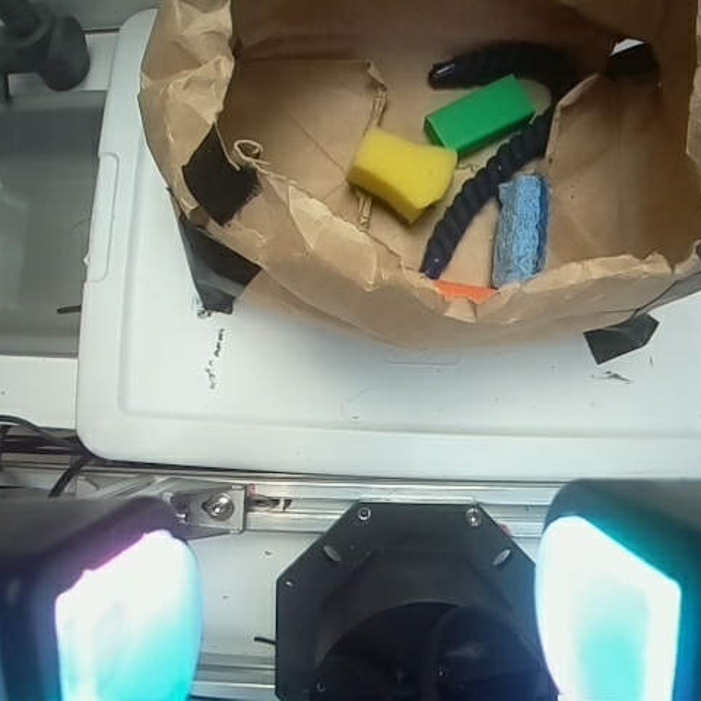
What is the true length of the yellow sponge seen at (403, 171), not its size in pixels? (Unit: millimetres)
54 millimetres

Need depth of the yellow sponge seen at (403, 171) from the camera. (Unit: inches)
10.2 inches

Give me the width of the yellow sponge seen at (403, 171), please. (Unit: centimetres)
3.7 centimetres

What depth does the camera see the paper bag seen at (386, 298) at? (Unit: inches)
6.5 inches

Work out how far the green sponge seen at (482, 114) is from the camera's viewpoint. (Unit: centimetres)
28.4 centimetres

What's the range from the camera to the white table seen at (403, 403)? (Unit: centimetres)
28.4 centimetres

